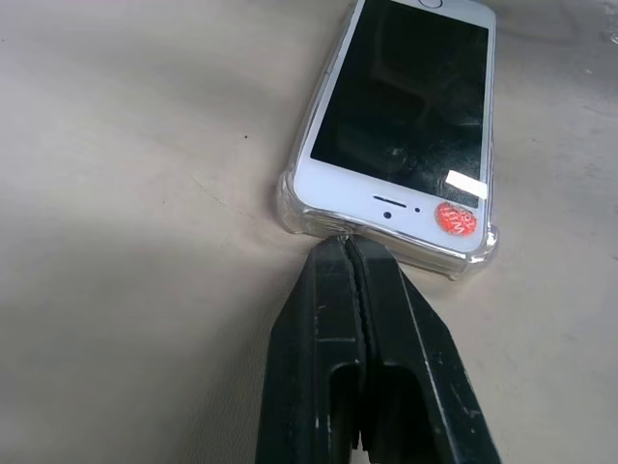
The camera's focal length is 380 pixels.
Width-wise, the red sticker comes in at 0.011 m.
